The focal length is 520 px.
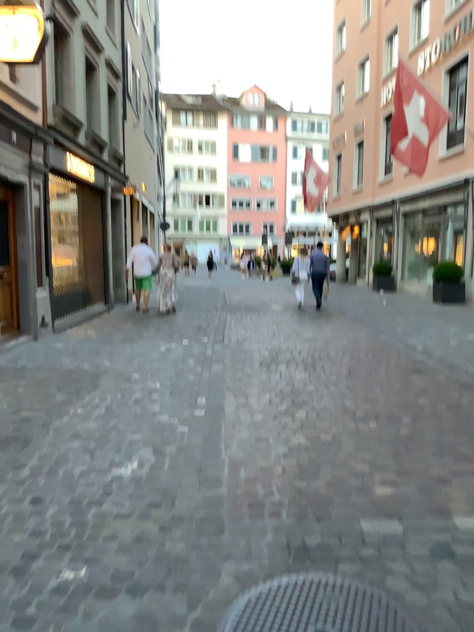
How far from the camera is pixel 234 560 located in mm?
2258

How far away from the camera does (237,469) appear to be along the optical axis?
319cm

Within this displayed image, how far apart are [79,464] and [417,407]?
2475mm

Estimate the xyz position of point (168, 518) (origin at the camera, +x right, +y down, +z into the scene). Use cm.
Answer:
(-34, 106, 265)

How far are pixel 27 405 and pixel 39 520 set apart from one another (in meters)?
2.12

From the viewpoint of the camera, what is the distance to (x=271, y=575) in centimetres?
213

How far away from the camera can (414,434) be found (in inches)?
139

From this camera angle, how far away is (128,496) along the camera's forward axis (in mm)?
2877

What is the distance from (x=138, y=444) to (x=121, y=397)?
1192mm

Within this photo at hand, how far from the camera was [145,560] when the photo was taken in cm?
230

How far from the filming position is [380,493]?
2.88 meters

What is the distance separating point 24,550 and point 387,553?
1.61 metres

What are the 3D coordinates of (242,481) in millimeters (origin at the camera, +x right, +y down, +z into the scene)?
(34, 1000, 3045)

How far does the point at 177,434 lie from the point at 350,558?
191 cm

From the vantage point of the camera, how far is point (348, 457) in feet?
10.8

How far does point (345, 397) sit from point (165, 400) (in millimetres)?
1591

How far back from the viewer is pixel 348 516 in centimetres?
264

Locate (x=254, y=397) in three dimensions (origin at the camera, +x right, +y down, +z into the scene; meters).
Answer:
(0.16, 0.75, 4.47)
